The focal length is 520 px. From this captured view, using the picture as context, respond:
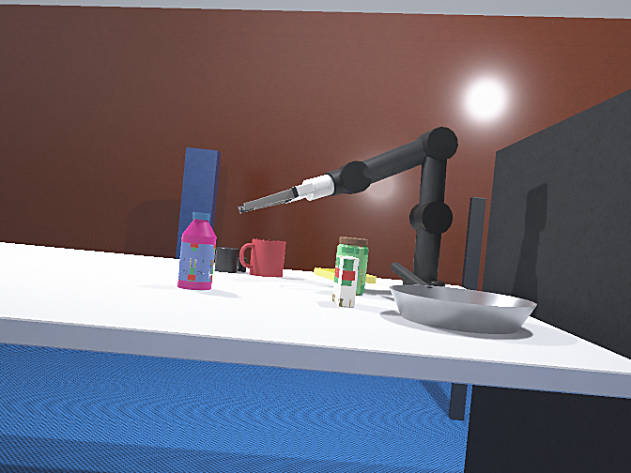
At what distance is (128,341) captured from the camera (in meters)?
0.600

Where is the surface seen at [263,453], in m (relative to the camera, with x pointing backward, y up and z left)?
(-1.839, -0.757, 0.180)

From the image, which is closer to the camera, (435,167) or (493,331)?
(493,331)

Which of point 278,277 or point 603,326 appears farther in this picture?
point 278,277

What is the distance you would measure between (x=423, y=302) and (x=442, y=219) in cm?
47.3

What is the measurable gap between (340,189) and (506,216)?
50.1 centimetres

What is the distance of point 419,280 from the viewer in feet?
3.309

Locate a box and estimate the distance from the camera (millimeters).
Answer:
(346, 281), 911 millimeters

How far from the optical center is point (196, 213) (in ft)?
3.185

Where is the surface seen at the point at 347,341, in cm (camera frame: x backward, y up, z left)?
(-63.0, -12.6, -3.9)

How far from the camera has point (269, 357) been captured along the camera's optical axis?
596mm

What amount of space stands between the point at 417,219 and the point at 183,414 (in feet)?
4.669

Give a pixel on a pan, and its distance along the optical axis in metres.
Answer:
[458,312], 0.752 metres

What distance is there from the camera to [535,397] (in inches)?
44.12

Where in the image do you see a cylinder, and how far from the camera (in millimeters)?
[226, 260], 1319 millimeters

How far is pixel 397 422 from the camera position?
2.238 m

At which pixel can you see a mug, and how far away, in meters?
(265,258), 1.304 meters

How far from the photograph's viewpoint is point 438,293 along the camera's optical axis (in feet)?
3.178

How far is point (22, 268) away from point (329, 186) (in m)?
0.653

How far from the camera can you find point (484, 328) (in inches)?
29.94
